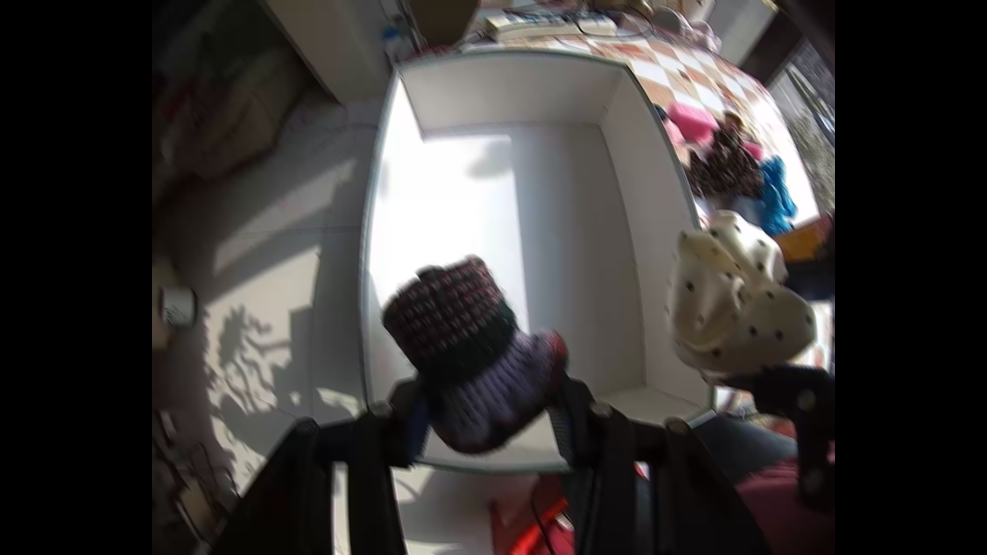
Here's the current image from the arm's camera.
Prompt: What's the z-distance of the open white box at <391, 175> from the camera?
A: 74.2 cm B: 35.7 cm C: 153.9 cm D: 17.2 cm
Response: D

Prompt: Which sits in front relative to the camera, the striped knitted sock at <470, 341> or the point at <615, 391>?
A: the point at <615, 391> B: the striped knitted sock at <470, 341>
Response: B

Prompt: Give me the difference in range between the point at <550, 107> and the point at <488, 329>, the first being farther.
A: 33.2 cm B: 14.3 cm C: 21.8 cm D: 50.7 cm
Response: B

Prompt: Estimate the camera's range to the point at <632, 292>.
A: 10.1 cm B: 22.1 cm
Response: B

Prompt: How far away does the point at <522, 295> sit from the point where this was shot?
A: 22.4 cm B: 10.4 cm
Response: A

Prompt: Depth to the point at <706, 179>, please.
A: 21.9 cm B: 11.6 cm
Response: A

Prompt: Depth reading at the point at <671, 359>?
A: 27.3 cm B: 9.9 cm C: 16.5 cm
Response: C

